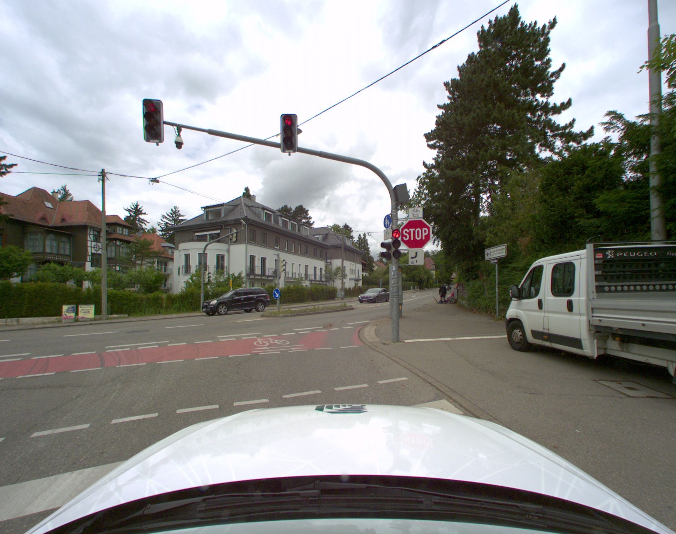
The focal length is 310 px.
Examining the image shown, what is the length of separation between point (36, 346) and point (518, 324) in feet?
43.6

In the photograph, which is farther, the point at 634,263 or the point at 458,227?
the point at 458,227

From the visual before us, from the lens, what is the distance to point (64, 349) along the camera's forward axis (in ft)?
27.2

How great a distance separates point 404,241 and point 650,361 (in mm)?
5714

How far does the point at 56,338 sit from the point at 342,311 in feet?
45.8

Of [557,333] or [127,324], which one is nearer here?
[557,333]

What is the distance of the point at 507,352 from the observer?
7.08m

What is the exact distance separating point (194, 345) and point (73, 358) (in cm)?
257

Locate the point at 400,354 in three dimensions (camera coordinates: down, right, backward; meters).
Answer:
(2.02, 1.46, -7.12)

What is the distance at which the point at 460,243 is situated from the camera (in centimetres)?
1832

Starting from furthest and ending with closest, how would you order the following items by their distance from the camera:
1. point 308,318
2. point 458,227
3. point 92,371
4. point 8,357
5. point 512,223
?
point 458,227 > point 308,318 > point 512,223 > point 8,357 > point 92,371

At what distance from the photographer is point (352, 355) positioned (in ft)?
23.2

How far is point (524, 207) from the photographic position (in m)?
12.3

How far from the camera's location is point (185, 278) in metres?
35.3

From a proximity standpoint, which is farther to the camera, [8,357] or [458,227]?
[458,227]

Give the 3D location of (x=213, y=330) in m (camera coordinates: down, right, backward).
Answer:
(2.42, -4.81, -11.78)

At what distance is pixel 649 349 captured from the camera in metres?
4.41

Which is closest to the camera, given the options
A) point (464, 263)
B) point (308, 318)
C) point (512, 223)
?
point (512, 223)

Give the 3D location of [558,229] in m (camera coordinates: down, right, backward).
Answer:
(-1.12, 6.88, -9.77)

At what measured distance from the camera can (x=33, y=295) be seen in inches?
771

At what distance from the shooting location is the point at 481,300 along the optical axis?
16208mm

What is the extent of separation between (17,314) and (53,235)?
2791 centimetres

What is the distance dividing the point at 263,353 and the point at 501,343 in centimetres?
627
